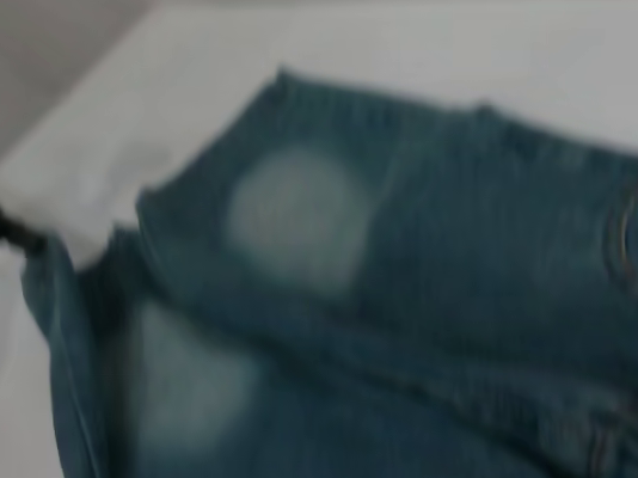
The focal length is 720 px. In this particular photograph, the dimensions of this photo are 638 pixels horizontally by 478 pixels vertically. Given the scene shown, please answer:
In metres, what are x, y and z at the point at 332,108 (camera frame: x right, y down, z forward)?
(0.011, -0.102, 0.561)

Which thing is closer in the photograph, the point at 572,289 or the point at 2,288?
the point at 572,289

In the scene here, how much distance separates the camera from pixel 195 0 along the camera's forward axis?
0.857 metres

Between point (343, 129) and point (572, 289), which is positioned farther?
point (343, 129)

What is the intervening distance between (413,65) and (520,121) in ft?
0.392

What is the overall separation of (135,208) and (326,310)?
255 millimetres

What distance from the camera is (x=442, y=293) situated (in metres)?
0.399

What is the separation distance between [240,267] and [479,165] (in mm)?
175

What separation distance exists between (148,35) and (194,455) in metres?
0.584

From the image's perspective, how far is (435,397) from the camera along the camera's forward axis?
357 millimetres

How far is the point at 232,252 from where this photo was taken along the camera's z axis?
1.698 ft

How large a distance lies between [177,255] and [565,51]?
0.301 metres

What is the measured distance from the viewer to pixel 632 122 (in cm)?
40.0

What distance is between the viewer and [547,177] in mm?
411

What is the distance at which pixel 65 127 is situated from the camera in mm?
811

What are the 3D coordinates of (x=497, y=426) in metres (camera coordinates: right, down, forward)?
(0.081, 0.085, 0.332)

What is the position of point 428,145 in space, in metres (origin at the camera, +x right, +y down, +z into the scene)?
(0.072, -0.062, 0.478)

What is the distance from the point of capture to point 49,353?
554 millimetres

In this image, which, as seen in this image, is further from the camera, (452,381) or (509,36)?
(509,36)

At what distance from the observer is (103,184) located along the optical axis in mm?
677

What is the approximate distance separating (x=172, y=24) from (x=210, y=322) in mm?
477
